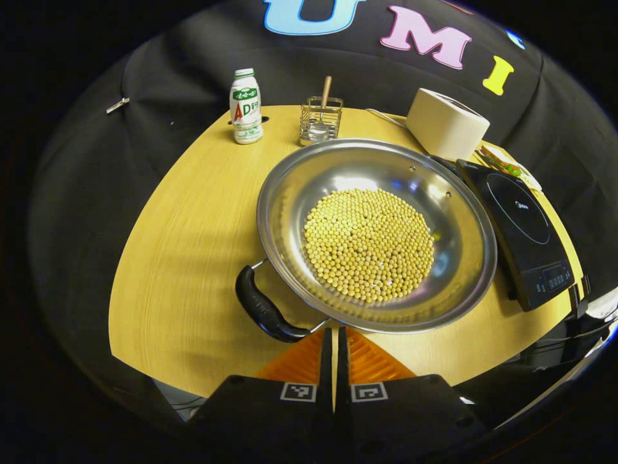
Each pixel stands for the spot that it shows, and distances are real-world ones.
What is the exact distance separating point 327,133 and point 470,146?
0.329m

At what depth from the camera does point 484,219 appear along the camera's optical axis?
19.5cm

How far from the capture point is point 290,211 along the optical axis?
9.46 inches

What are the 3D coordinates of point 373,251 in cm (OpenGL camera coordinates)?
(7.5, -2.6, -23.4)

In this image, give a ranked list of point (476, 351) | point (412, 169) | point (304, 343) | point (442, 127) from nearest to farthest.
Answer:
1. point (304, 343)
2. point (476, 351)
3. point (412, 169)
4. point (442, 127)

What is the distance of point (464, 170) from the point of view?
0.295 m

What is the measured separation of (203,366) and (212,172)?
34.1 cm

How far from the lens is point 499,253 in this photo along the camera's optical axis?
22.5 centimetres

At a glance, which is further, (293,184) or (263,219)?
(293,184)

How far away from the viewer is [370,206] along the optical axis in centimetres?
27.3

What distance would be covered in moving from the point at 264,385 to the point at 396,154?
32.3 cm

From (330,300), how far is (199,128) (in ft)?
2.625

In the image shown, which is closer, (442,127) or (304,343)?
(304,343)

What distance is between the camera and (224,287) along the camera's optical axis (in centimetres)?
21.6

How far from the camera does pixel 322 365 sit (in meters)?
0.089

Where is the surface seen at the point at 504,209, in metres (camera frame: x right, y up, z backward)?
(0.330, 0.049, -0.237)

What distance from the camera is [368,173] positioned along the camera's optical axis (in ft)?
0.947

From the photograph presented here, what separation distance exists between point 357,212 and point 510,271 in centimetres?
25.2

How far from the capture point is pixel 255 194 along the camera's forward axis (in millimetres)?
308

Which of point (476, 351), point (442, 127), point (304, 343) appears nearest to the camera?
point (304, 343)

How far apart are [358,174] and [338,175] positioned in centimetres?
3.1

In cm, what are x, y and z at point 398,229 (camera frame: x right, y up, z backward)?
(11.5, 0.5, -25.3)
